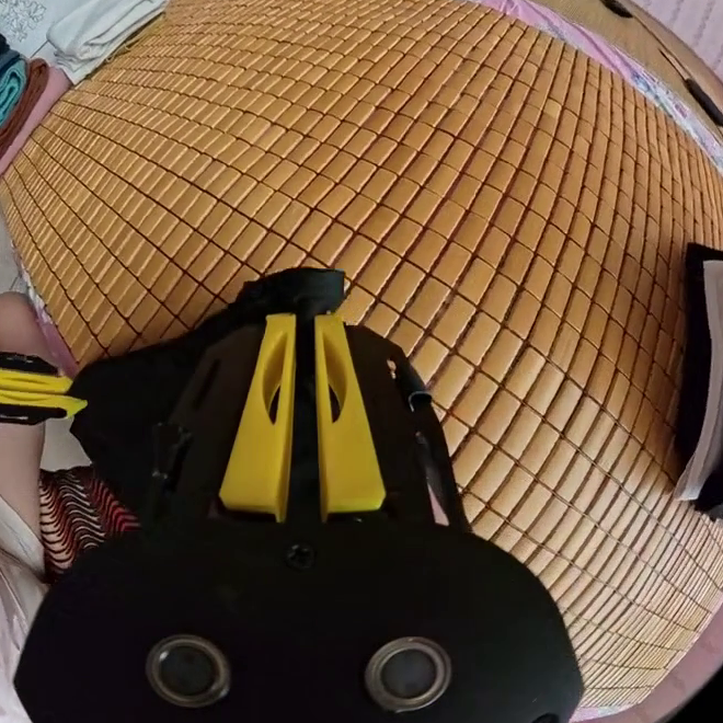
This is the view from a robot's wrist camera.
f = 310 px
- i need the depth for the point at <437, 362>
A) 47.7cm
B) 99.8cm
C) 22.8cm
- C) 22.8cm
- What's the range from the camera to the point at <403, 164>?
A) 41.2cm
B) 113.8cm
C) 68.5cm
D) 24.8cm
- D) 24.8cm
- Distance of the point at <542, 122> from the lens?
A) 50.5cm
B) 24.8cm
C) 103.1cm
- B) 24.8cm
- Given the point at <543, 463> and the point at <295, 50>, return the one closer to the camera.
A) the point at <295, 50>
B) the point at <543, 463>
- B) the point at <543, 463>
